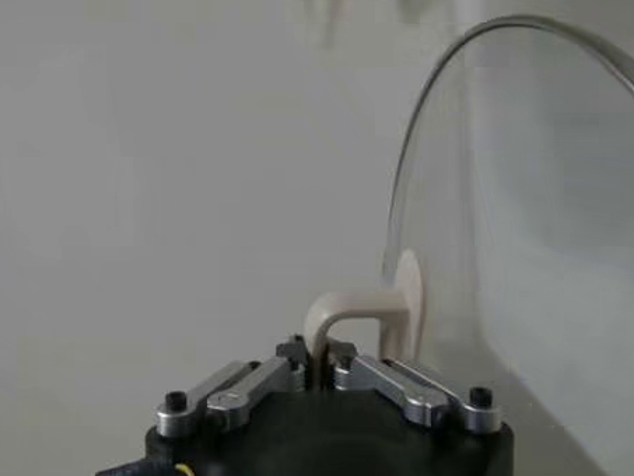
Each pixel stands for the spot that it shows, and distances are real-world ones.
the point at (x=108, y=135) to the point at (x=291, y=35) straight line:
274 mm
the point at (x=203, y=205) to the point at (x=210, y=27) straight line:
228 mm
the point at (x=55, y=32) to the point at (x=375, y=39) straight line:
412 mm
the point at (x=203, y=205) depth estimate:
619 mm
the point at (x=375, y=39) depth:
588 mm
